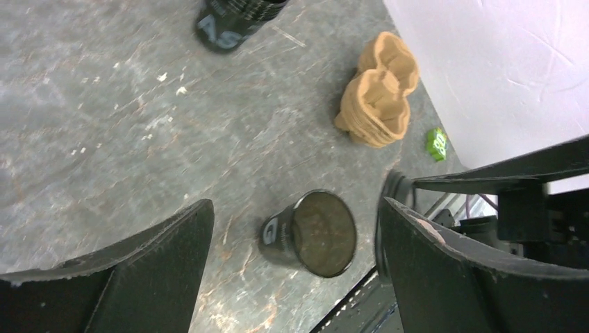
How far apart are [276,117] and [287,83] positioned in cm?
6.7

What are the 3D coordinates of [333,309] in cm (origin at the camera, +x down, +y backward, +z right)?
(18.9, -39.9, 4.6)

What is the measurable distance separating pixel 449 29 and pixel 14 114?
77.6cm

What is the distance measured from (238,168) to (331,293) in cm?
20.8

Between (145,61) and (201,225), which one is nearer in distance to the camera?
(201,225)

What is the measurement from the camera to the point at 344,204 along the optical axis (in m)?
0.326

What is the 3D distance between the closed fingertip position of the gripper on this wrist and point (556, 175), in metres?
0.170

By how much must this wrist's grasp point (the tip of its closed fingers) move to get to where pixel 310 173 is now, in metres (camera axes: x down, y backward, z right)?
(-0.009, -0.288, 0.018)

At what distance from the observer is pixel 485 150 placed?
0.719 m

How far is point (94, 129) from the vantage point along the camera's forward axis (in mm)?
289

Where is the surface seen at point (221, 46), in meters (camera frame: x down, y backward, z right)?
(-0.152, -0.375, -0.097)

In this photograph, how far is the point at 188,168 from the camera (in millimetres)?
334

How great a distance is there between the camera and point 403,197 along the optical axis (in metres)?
0.222

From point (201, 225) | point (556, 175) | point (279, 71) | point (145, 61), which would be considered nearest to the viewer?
point (201, 225)

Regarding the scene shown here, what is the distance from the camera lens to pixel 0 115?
25.2 centimetres

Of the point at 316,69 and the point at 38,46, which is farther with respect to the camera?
the point at 316,69

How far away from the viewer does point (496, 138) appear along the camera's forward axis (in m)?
0.696

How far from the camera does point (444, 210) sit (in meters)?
0.612

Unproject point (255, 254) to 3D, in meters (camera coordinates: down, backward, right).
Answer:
(0.103, -0.353, -0.051)

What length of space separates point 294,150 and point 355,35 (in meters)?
0.330

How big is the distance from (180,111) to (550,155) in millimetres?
342

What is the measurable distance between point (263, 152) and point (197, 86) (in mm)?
116

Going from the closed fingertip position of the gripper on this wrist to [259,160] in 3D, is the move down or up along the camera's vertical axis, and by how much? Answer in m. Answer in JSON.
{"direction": "up", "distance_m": 0.027}

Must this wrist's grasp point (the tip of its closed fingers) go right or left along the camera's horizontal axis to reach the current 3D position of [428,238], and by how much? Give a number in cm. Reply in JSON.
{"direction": "right", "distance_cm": 4.2}

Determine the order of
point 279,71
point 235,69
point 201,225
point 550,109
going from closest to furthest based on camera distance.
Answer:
point 201,225 < point 235,69 < point 279,71 < point 550,109

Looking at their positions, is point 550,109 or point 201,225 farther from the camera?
point 550,109

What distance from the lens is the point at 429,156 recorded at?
65.4 centimetres
